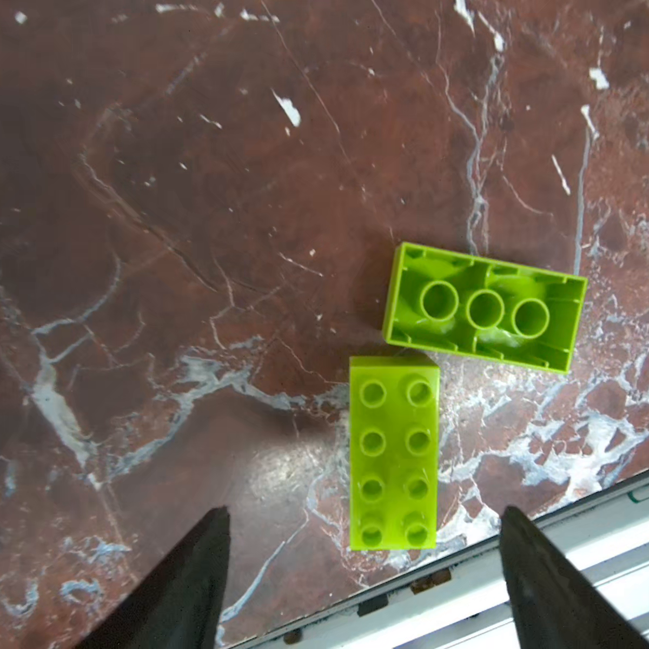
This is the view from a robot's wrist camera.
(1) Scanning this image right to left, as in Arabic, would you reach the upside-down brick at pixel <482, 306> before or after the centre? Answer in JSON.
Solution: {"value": "before"}
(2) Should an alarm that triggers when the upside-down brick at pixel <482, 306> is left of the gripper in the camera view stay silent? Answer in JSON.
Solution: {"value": "yes"}
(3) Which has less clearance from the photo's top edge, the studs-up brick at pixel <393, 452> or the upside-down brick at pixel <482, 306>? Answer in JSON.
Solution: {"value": "the upside-down brick"}
